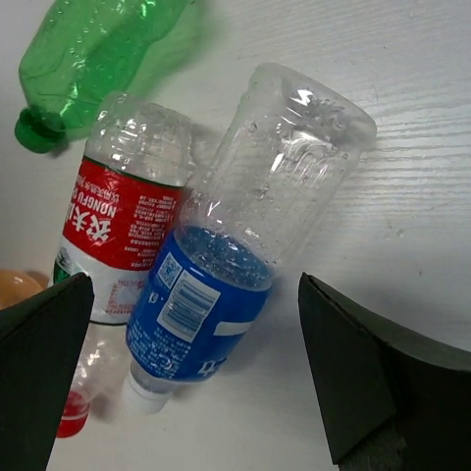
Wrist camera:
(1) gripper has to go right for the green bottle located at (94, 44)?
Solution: no
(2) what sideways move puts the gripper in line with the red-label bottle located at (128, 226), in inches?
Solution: left by 1.6 in
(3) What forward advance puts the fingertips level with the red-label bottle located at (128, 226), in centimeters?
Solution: 5.7 cm
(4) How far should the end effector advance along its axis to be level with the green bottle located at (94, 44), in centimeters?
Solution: 15.1 cm
